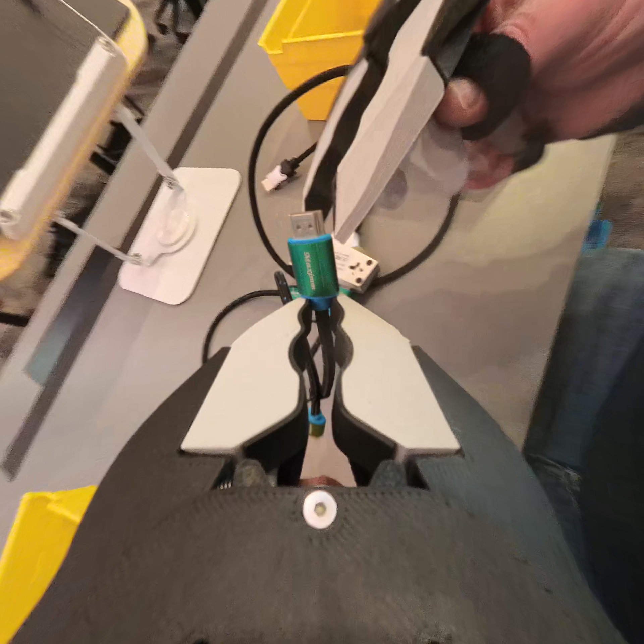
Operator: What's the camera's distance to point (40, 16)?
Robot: 252 millimetres
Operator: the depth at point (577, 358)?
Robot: 240 millimetres
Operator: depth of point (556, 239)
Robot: 242 millimetres
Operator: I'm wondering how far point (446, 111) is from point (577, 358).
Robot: 250 millimetres
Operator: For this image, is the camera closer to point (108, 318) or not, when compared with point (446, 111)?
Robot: no
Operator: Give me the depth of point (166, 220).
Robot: 427 millimetres
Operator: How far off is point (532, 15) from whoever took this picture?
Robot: 104 millimetres
